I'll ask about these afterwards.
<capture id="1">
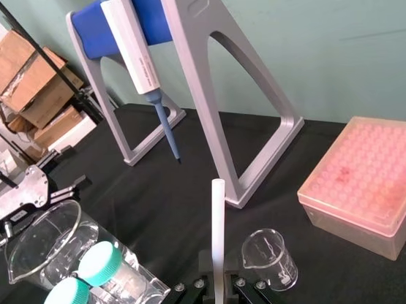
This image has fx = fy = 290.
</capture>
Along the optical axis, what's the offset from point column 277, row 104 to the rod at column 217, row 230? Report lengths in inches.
-9.1 in
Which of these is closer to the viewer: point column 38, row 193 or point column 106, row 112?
point column 38, row 193
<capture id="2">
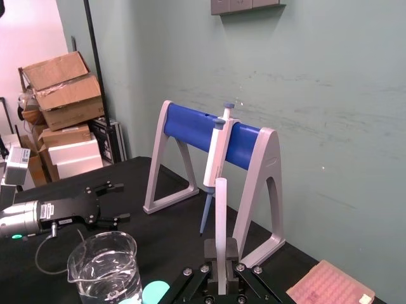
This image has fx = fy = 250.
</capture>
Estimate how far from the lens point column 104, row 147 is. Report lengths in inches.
69.0 in
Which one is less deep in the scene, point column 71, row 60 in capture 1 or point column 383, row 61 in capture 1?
point column 383, row 61 in capture 1
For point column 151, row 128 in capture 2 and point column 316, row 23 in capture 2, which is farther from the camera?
point column 151, row 128 in capture 2
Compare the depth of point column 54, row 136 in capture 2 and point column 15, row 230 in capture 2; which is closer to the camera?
point column 15, row 230 in capture 2
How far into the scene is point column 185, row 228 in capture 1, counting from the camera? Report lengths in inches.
14.9 in
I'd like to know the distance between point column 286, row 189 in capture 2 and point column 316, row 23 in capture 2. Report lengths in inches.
19.3 in
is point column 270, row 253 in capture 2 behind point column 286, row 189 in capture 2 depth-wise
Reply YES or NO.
NO
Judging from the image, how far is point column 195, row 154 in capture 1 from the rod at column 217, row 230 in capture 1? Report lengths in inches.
13.2 in
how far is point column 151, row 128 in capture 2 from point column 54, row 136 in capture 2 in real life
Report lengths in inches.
26.9 in
